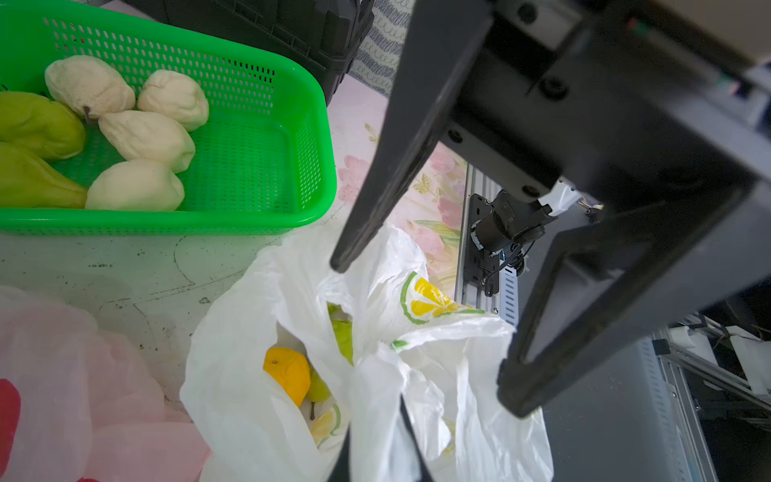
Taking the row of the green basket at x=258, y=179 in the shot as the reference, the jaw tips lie below it.
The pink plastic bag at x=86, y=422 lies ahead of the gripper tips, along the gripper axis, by 5.5cm.
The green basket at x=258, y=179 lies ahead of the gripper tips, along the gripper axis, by 33.6cm.
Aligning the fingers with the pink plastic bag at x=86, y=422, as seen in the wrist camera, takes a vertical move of 11.4cm down.
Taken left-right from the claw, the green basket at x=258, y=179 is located 18.2cm to the left.
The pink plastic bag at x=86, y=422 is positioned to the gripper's left.
